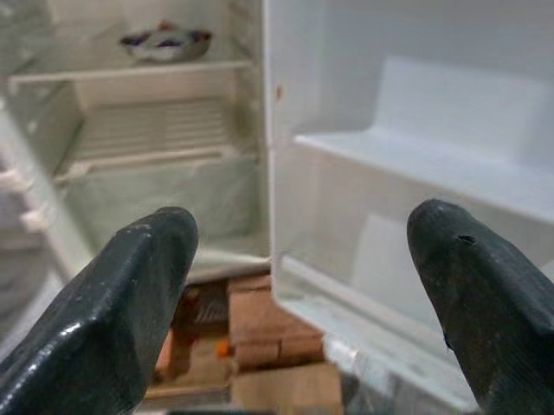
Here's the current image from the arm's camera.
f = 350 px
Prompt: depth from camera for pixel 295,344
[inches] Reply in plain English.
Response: It's about 30.0 in away.

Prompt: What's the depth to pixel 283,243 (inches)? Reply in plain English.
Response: Roughly 21.2 in.

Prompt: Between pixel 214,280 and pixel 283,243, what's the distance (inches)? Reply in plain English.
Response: 11.6 in

